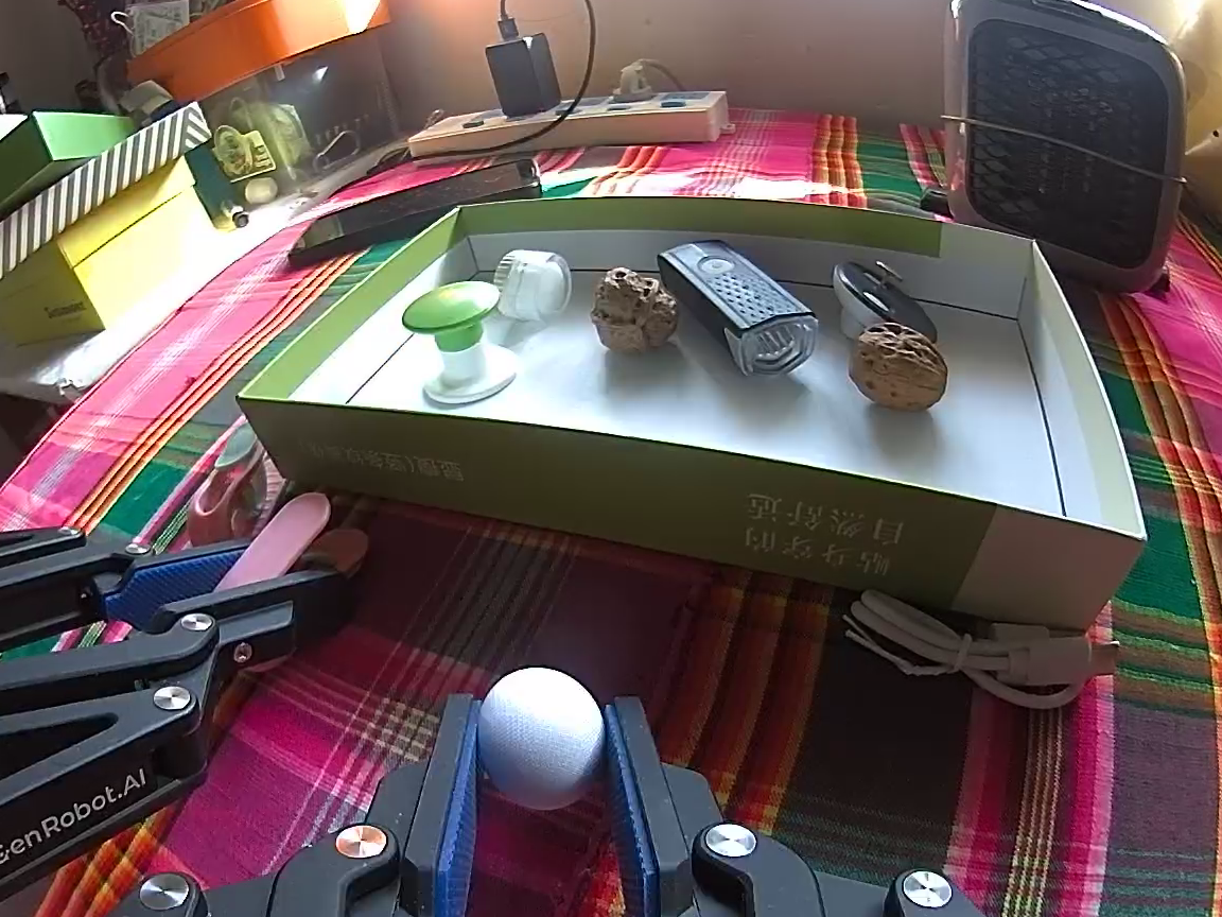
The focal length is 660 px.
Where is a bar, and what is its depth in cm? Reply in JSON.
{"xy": [287, 529], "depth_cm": 16.3}
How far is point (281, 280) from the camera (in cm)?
35.8
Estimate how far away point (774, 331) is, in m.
0.18
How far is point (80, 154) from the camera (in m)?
0.32
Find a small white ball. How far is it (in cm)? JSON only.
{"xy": [542, 744], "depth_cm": 10.9}
